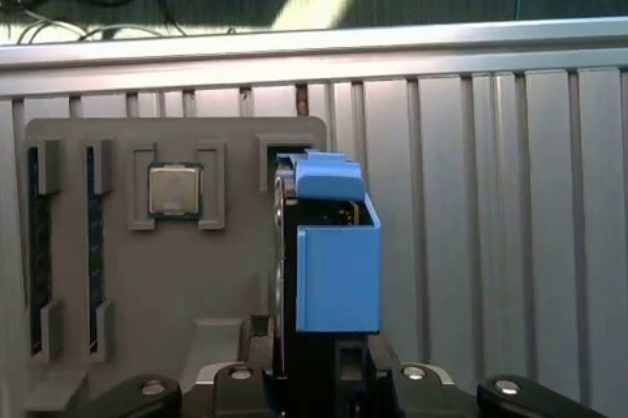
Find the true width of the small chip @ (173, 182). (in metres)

About 0.035m.

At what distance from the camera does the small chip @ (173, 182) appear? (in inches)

13.6in or so.

